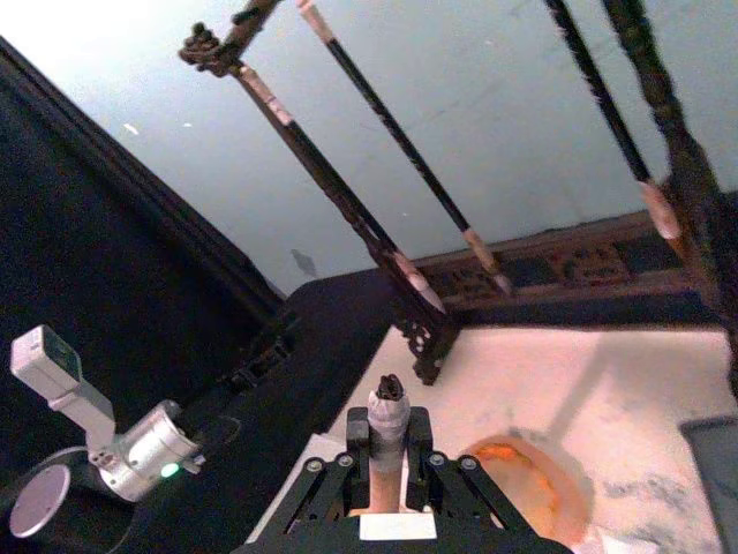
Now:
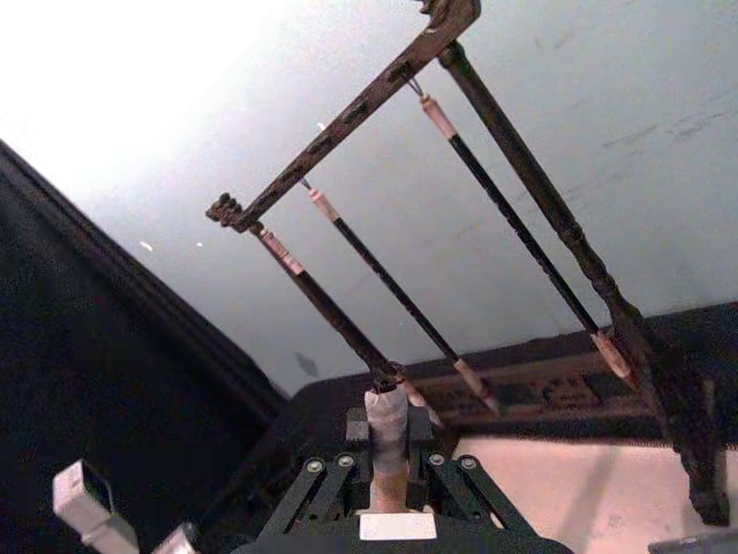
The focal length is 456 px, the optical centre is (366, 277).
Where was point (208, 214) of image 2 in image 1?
[181, 54]
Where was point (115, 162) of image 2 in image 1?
[87, 22]
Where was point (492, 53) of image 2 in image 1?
out of view
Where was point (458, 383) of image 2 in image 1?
[466, 261]
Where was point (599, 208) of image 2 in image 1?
hidden
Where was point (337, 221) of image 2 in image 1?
[331, 42]
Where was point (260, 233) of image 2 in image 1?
[240, 72]
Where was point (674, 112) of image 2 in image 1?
out of view
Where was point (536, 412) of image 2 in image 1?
[553, 292]
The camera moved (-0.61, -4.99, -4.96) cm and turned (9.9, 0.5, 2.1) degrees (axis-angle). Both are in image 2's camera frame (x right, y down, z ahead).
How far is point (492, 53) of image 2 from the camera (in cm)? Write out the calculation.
Same point in image 1: out of view, so can't triangulate
Depth ≈ 37.5 cm
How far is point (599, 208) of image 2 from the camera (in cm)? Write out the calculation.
Same point in image 1: hidden, so can't triangulate
Depth ≈ 41.7 cm
